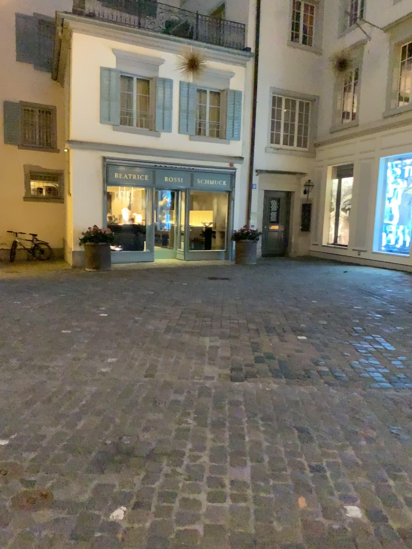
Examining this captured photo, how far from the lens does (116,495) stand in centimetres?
207

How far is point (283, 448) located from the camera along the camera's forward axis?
2.54 meters

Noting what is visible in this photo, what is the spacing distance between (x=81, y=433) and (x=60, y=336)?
7.25 ft

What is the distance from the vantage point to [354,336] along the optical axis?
16.1 ft

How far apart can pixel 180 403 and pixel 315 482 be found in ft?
3.87

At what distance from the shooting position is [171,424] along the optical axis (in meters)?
2.81

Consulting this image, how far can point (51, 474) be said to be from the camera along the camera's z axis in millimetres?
2225

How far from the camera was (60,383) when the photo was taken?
344 cm

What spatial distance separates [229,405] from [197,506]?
115 centimetres

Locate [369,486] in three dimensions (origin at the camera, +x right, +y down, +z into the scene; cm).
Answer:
(78, 104, 218)

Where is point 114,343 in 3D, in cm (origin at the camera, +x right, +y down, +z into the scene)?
(-91, 75, 455)

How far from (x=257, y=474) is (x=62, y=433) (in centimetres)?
116

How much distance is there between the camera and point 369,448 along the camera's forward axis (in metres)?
2.56

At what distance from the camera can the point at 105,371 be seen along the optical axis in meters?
3.76

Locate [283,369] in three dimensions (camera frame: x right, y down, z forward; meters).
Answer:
(0.67, 0.86, 3.90)

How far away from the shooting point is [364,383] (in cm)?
359
